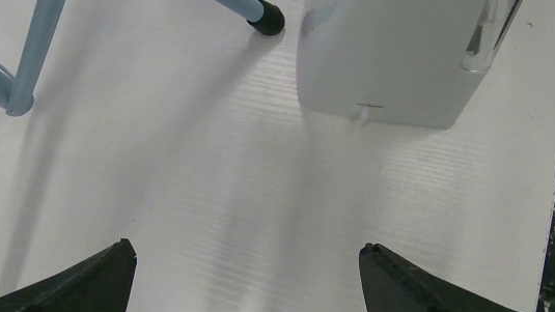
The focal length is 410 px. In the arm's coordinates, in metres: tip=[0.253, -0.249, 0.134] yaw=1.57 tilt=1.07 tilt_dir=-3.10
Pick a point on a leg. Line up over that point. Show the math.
Leg: pixel (24, 100)
Where the gripper would land: (271, 268)
Offset right in the image ≈ -0.144 m
Offset up in the image ≈ 0.099 m
Image right, in the arm's axes = (cos(yaw), sin(yaw)) = (cos(1.57), sin(1.57)) = (0.001, 1.000)
Image up, in the arm's axes = (-sin(yaw), cos(yaw)) = (-1.000, 0.001)
Move = offset right · image right + offset up · image up = -0.144 · (0.001, 1.000) + 0.099 · (-1.000, 0.001) = (-0.099, -0.144) m
Target = tip + move = (0.253, -0.249) + (-0.099, -0.144) = (0.154, -0.393) m
Distance to move = √((-0.099)² + (-0.144)²) = 0.175 m
Lined up before moving (within 0.02 m)? 0.175 ≥ 0.02, so no
